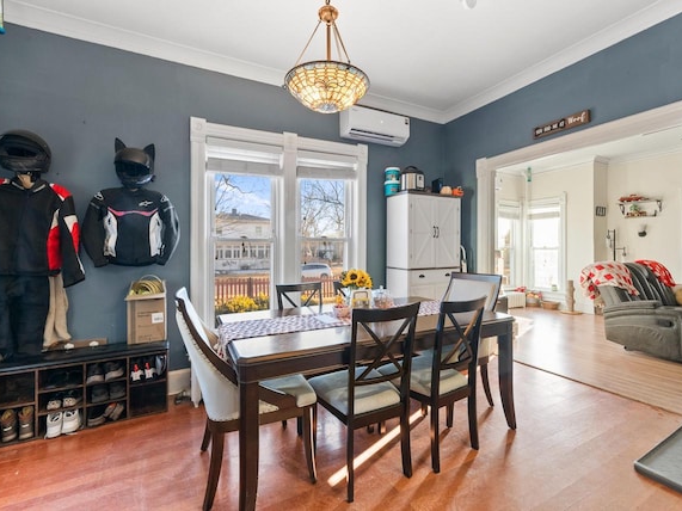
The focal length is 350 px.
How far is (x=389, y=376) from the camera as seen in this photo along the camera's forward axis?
1.93m

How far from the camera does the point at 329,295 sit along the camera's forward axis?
3.96 m

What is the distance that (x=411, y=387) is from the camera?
218 cm

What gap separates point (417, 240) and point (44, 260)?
3228mm

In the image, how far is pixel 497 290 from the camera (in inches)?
108

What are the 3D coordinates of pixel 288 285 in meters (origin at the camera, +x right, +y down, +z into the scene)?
(-0.44, 0.26, 3.00)

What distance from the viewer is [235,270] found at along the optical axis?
353 centimetres

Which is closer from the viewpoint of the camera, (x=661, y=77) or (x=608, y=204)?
(x=661, y=77)

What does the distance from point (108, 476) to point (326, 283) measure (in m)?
2.41

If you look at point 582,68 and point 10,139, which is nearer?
point 10,139

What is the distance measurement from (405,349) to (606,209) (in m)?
6.63

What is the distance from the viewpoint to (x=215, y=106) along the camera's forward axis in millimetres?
3306

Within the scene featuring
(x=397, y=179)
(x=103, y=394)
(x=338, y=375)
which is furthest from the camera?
(x=397, y=179)

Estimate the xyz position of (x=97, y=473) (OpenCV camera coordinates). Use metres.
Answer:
(-1.40, 1.25, 2.09)

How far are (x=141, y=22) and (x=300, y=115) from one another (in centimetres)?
147

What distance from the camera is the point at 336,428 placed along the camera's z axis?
2.55 m

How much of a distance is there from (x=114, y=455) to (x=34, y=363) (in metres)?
0.84

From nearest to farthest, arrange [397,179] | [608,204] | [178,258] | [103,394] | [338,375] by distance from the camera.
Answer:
[338,375] < [103,394] < [178,258] < [397,179] < [608,204]

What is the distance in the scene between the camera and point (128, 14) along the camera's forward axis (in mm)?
2723

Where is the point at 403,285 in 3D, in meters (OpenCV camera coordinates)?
(0.70, 0.34, 3.92)

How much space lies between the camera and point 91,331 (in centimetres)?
289

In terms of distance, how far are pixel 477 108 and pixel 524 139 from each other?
801 millimetres
